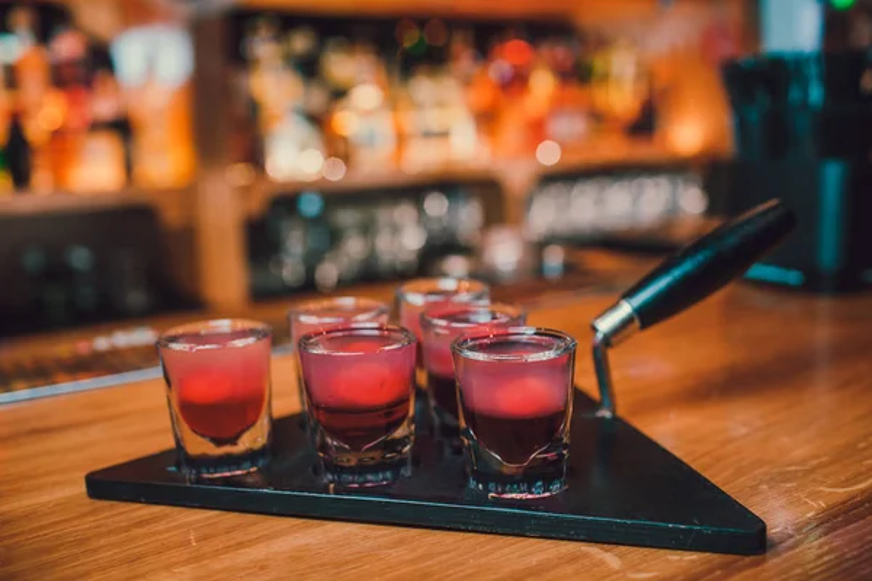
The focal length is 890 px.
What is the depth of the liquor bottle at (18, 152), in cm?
227.0
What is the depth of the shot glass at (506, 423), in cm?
58.5
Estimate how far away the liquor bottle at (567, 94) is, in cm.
316.0
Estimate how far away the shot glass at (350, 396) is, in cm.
61.5
